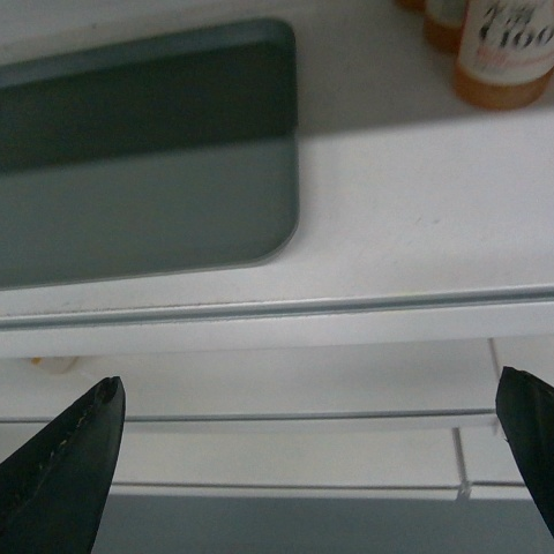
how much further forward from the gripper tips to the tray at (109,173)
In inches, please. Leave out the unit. 10.5
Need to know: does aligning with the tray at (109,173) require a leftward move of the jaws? Yes
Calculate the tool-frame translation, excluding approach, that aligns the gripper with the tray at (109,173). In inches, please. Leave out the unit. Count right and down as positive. -5.0, 1.2
